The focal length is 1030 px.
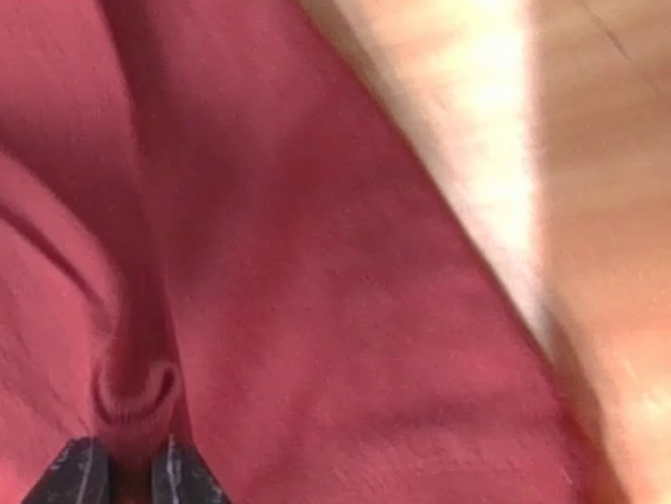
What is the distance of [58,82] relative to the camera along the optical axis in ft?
0.589

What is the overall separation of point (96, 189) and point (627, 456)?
108 mm

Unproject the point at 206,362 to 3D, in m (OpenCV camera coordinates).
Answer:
(-0.024, 0.021, 0.191)

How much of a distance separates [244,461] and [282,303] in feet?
0.111

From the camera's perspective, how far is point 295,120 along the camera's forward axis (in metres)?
0.181

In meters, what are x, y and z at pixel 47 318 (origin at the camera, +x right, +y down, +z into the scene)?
(-0.055, 0.012, 0.191)

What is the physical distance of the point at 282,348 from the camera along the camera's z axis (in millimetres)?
191

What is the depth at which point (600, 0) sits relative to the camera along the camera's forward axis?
0.175 meters

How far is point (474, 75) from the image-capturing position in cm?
18.0

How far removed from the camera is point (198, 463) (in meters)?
0.127

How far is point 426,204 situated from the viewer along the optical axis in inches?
7.25

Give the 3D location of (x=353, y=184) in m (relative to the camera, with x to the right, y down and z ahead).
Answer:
(0.002, -0.011, 0.183)

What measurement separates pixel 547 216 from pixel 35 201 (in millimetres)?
90

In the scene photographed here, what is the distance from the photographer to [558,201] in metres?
0.185

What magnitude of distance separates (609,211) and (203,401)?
3.08 inches

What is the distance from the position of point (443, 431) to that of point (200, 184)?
64 millimetres

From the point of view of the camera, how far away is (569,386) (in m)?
0.195
